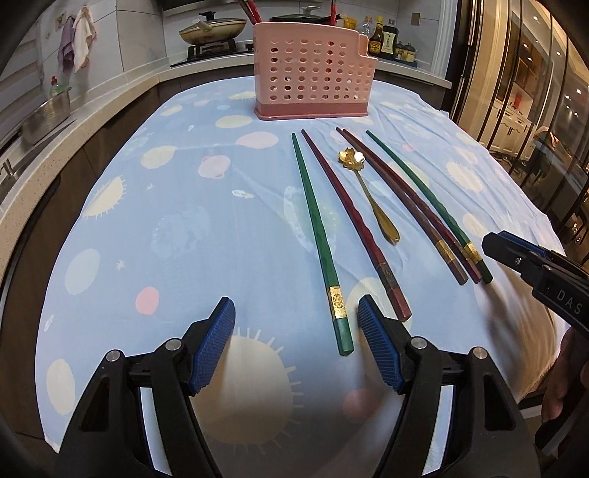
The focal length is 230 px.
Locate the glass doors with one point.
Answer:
(522, 74)

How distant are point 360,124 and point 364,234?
220mm

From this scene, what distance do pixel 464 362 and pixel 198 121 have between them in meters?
0.388

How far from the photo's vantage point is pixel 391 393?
91 mm

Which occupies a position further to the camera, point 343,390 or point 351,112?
point 351,112

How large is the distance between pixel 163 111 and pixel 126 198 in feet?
0.938

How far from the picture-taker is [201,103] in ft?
1.142

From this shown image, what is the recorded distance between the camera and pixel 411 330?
115mm

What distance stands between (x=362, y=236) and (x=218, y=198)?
0.389ft

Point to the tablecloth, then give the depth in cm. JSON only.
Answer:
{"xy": [184, 205], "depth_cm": 17.4}

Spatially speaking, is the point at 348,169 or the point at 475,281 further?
the point at 348,169

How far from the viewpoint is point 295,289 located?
5.17 inches

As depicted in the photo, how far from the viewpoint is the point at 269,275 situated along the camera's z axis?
13.6 centimetres

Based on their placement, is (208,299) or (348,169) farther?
(348,169)

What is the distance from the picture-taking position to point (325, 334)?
0.375ft

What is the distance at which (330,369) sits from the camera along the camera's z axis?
10.2cm

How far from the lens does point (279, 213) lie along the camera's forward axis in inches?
6.69

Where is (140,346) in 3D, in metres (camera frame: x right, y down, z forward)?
(-0.092, 0.064, 0.100)

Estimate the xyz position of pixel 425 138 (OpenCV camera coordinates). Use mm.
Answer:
(205, -158, 289)
